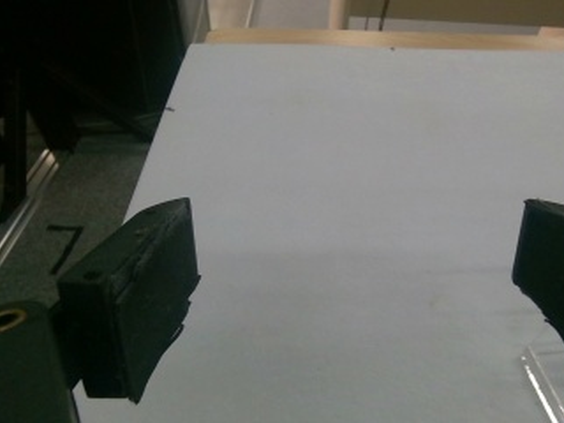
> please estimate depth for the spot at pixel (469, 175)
Approximately 24.5 centimetres.
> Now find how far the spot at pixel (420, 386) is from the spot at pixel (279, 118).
Around 20.6 centimetres.
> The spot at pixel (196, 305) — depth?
Roughly 18.1 centimetres.
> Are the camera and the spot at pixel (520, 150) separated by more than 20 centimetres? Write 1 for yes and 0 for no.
1
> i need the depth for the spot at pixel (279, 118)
29.0 centimetres from the camera.
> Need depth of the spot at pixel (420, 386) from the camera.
The depth is 15.2 centimetres.
